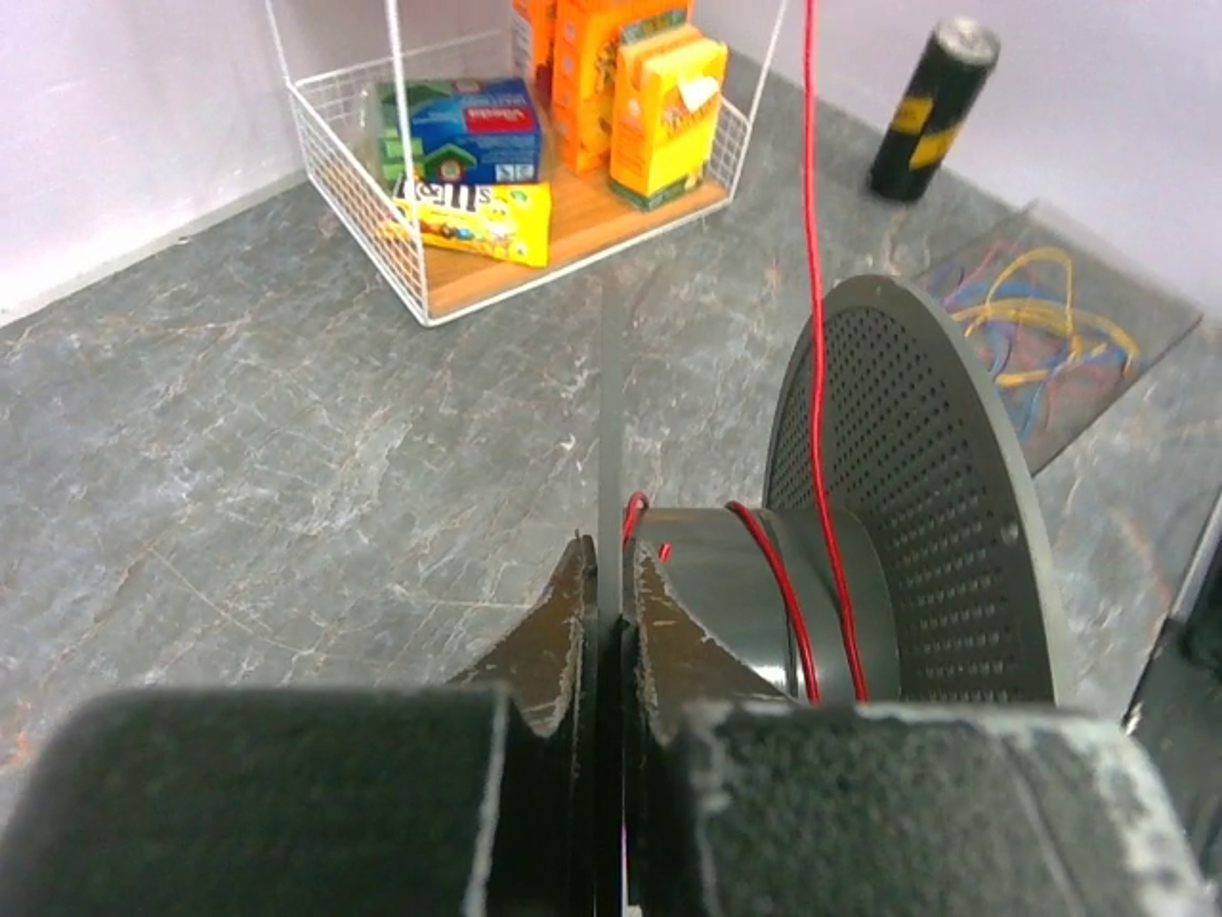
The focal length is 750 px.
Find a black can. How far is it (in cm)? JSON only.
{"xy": [957, 62], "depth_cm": 57.8}
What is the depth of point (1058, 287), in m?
0.66
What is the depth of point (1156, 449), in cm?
57.3
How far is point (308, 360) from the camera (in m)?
0.51
